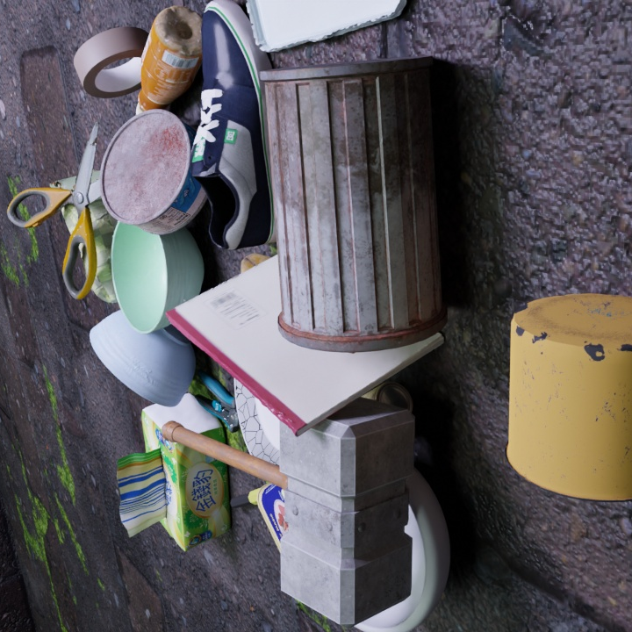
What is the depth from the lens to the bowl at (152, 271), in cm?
98.0
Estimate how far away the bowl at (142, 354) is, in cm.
105.0
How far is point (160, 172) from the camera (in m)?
0.867
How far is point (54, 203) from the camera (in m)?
0.998
